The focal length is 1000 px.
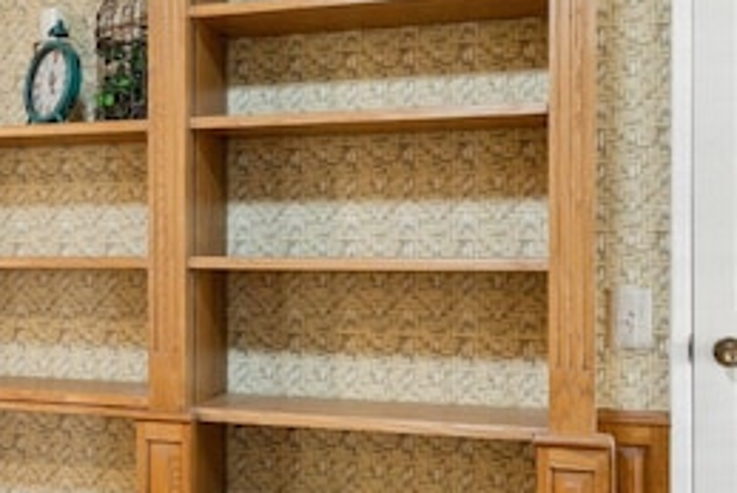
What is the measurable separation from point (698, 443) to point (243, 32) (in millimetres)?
1532

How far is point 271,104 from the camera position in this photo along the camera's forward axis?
271cm

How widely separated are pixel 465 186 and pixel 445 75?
0.95 ft

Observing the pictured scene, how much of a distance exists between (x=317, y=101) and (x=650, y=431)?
117cm

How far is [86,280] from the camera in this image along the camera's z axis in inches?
111

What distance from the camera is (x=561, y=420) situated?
90.2 inches

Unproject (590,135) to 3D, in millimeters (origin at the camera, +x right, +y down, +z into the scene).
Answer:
(473, -242, 2286)

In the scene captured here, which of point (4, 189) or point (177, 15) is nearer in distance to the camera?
point (177, 15)

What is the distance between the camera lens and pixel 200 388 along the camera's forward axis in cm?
252

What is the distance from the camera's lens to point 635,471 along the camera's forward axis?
2546 mm

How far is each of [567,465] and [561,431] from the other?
2.9 inches

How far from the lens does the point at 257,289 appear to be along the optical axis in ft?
8.93

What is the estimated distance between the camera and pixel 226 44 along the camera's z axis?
272 cm

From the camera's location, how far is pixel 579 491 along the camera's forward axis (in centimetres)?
227

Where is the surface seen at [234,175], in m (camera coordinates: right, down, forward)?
(-0.37, -0.20, 2.73)

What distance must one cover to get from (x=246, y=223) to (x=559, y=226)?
86cm

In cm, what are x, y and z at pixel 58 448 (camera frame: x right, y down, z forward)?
(-91, 60, 284)

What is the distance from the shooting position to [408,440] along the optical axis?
264cm

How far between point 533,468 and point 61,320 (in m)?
1.37
